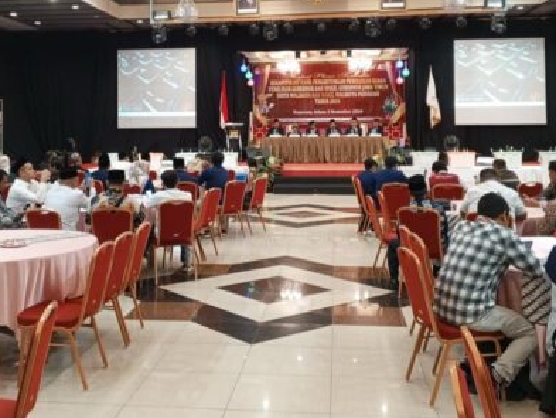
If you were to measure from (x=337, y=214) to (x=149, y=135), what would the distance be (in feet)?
26.5

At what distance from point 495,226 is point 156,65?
51.4ft

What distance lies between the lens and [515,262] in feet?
12.5

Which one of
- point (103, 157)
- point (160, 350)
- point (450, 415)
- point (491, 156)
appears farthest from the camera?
point (491, 156)

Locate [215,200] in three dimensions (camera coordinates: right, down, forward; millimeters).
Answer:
(-750, -102, 8161)

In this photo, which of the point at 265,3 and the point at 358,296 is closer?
the point at 358,296

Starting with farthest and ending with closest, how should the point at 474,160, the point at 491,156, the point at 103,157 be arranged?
the point at 491,156 > the point at 474,160 > the point at 103,157

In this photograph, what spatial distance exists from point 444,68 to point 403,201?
10.4 metres

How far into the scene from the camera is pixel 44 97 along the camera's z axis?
60.8 ft

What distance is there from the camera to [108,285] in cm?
436

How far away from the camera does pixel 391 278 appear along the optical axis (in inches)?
281

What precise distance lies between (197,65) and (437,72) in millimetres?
6295

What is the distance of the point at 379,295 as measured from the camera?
258 inches

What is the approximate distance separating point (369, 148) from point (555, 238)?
12.7 metres

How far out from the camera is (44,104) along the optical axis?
18550mm

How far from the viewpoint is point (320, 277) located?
24.1 ft

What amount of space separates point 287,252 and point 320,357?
3.95 metres

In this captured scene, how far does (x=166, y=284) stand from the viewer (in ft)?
23.0

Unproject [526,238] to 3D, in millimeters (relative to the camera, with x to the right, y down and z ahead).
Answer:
(1807, 215, 5050)

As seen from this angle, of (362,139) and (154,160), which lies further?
(362,139)

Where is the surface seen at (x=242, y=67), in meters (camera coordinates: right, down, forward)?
(-0.96, -3.83, 18.38)

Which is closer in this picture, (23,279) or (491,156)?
(23,279)

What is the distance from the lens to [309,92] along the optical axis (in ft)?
67.3
